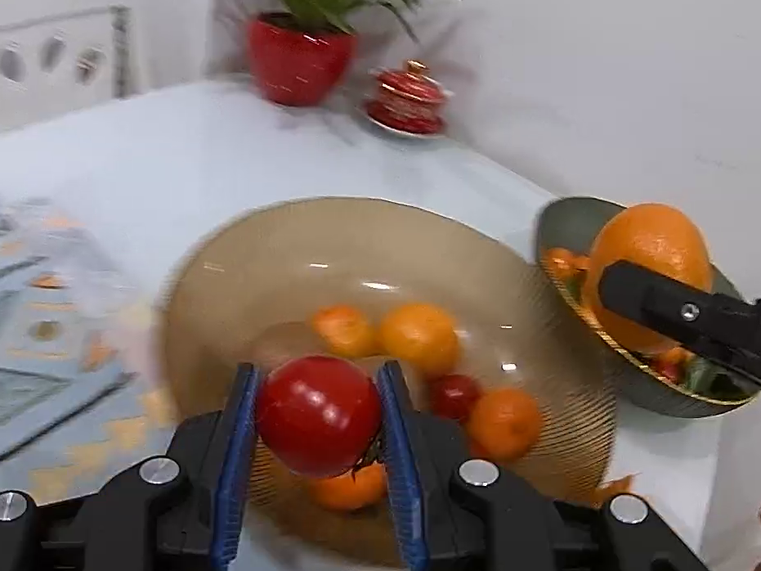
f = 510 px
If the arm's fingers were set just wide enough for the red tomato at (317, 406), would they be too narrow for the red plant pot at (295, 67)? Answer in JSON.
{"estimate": "yes"}
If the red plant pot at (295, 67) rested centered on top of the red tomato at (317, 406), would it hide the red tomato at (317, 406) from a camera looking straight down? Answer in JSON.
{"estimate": "yes"}
